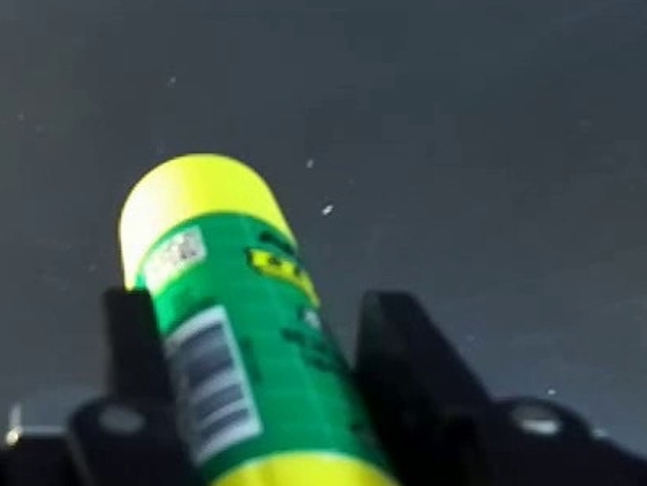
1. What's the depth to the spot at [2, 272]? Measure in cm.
27.6
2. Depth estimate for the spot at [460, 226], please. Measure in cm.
30.4
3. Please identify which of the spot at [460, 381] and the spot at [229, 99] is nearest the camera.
spot at [460, 381]
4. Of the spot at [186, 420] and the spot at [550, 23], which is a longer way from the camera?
spot at [550, 23]
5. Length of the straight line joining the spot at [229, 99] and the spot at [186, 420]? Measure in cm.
13.8
